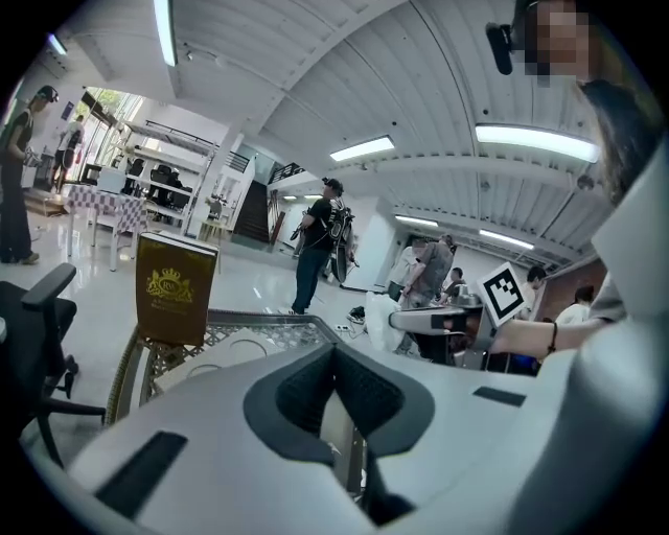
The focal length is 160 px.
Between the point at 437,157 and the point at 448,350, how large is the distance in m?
2.748

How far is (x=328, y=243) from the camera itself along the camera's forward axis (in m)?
1.696

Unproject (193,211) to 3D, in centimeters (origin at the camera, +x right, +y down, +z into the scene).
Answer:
(-254.9, -100.4, 225.5)

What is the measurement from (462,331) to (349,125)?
2.852m

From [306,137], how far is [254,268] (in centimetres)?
280.3

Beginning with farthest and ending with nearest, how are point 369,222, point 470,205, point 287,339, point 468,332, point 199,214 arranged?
point 369,222
point 470,205
point 199,214
point 287,339
point 468,332

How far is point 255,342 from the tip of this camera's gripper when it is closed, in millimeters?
304

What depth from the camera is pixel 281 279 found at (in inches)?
121.02

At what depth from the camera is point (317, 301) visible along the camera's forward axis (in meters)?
2.657

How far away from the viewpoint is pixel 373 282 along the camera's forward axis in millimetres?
4988

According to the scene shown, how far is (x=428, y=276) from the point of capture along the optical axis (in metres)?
1.638

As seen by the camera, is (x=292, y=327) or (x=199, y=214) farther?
(x=199, y=214)

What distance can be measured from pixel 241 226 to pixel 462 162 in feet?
19.062

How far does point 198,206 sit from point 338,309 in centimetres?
318.4

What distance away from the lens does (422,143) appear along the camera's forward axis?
173.2 cm

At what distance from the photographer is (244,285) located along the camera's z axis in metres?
2.132

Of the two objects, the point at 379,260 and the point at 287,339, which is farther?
the point at 379,260

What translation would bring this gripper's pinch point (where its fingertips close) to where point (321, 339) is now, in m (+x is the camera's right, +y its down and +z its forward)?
(-0.049, 0.213, 0.432)

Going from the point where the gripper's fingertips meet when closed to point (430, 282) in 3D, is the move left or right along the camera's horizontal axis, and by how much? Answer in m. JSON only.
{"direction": "right", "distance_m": 1.109}

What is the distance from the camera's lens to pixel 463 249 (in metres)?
4.090

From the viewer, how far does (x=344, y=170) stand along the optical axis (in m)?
3.221

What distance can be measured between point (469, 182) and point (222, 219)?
6.563 meters

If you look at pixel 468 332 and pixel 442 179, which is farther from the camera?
pixel 442 179

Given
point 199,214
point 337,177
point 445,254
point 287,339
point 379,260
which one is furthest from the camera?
point 379,260

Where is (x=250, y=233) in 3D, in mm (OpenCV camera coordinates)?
(-2836, -1125, 5012)

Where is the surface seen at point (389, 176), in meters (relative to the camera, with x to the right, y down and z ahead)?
(1.182, -1.887, 2.929)

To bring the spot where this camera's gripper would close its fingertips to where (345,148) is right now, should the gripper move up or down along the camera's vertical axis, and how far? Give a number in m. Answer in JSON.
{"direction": "up", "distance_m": 1.793}
